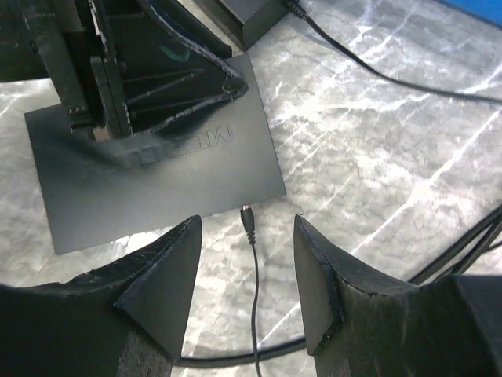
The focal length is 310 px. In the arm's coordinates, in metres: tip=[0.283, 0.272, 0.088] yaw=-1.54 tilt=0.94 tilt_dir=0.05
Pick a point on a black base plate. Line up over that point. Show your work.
Black base plate: at (112, 190)
Spot straight below the gripper: (253, 219)
Gap right in the picture ≈ -0.093 m
Gap up in the picture ≈ 0.020 m
Picture right, in the arm's axes = (cos(yaw), sin(yaw)) = (cos(-1.54), sin(-1.54)) = (0.031, -1.000)
Picture up, in the arm's axes = (-sin(yaw), cos(yaw)) = (1.000, 0.031)
Move = gap right × picture right + gap up × picture up = -0.093 × (0.031, -1.000) + 0.020 × (1.000, 0.031) = (0.017, 0.094) m
Target = tip + move = (0.283, 0.272) + (0.017, 0.094) = (0.300, 0.366) m
Distance to move = √(0.017² + 0.094²) = 0.096 m
Lined up to begin with (within 0.02 m)? 0.096 ≥ 0.02, so no
